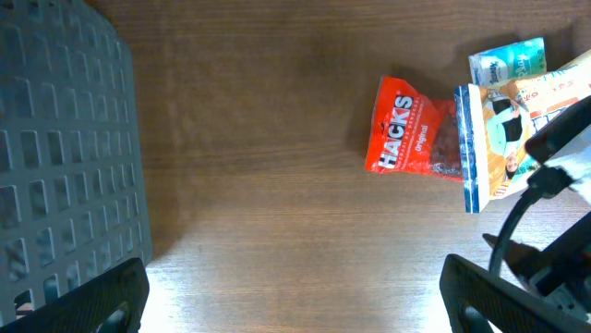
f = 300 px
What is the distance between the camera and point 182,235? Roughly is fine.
41 centimeters.

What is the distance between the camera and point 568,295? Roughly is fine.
18 centimeters.

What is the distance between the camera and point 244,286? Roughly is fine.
42 centimeters.

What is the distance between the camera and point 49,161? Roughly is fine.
23 centimeters.

